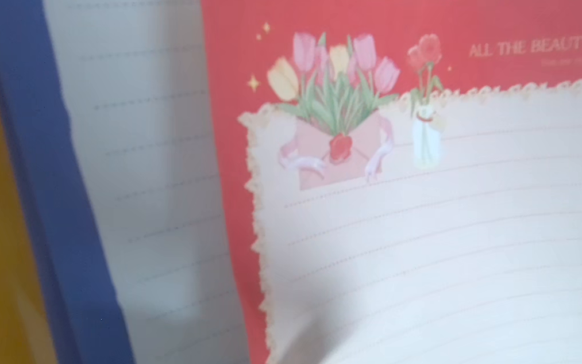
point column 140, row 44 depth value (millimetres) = 82
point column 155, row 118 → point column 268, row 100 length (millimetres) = 25
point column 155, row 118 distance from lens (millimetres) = 84
